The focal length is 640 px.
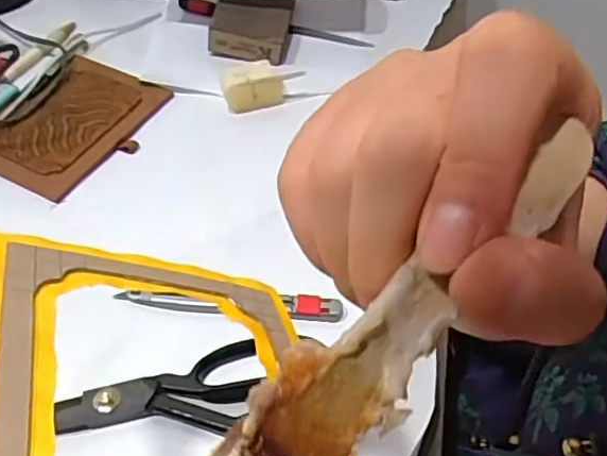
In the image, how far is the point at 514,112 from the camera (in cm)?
12.5

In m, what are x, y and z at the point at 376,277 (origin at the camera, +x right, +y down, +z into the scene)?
(0.016, 0.011, 0.140)

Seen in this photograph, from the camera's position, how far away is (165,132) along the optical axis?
1.758 ft

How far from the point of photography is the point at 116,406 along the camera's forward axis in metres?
0.360

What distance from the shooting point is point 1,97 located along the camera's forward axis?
54.4 centimetres

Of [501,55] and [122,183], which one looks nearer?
[501,55]

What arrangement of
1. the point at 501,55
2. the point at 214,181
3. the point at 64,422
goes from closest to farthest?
the point at 501,55 → the point at 64,422 → the point at 214,181

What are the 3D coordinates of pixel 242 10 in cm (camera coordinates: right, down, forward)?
(-6.0, -20.6, 62.3)

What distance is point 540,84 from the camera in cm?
12.7

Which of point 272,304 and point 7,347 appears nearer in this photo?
point 7,347

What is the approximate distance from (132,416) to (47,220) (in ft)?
0.604

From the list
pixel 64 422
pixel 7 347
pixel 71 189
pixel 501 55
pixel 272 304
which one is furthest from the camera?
pixel 71 189

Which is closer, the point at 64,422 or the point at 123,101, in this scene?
the point at 64,422

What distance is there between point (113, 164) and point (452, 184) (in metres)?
0.425

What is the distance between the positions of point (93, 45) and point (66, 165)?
0.180 m

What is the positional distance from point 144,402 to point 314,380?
26.3 centimetres

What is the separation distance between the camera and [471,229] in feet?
0.424

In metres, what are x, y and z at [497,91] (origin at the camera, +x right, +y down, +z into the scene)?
(0.036, -0.025, 0.124)

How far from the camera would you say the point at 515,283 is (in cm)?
13.1

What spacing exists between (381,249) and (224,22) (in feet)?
1.681

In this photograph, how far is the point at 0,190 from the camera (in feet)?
1.579

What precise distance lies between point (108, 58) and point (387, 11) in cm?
30.8

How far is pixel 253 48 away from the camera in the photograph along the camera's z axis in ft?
1.985
